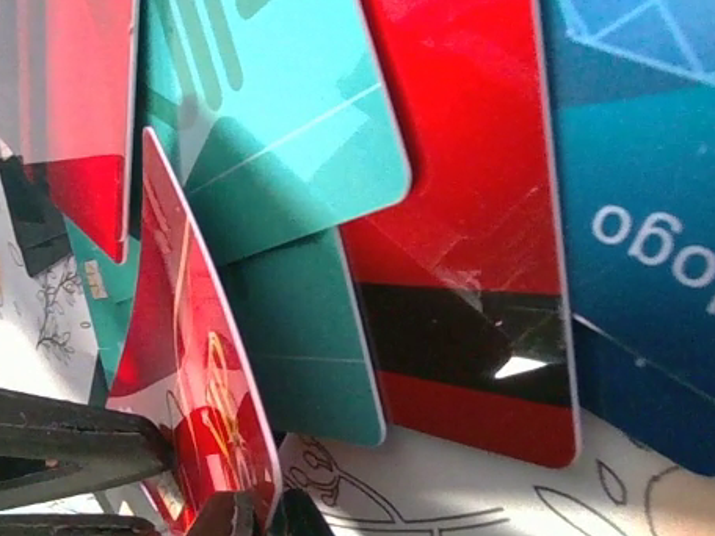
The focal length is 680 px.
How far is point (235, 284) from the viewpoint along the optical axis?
96 mm

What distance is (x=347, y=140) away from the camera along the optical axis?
73mm

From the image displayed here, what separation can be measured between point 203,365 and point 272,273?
21mm

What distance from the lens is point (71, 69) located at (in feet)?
0.380

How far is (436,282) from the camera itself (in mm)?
71

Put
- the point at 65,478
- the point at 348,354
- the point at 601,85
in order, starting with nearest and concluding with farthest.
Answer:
the point at 601,85 < the point at 348,354 < the point at 65,478

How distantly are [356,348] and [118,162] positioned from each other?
0.055 metres

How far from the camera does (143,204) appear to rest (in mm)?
107

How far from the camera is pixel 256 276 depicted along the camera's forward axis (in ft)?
0.302

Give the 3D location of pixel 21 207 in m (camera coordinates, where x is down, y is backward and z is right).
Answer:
(-0.015, -0.160, -0.085)

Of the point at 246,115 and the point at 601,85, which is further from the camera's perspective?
the point at 246,115

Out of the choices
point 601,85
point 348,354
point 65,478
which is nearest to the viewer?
point 601,85

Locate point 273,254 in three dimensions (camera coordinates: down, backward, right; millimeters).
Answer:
(-2, -88, -11)

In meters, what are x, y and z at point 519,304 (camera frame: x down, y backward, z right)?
(0.003, -0.066, 0.015)

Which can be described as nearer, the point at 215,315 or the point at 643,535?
the point at 643,535

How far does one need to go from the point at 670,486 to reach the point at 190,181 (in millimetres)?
69

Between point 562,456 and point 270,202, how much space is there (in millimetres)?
44

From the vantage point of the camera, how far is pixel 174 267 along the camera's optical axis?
0.330ft

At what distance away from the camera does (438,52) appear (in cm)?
6.5

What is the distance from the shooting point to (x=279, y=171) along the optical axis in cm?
8.2

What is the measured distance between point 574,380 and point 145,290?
2.95 inches
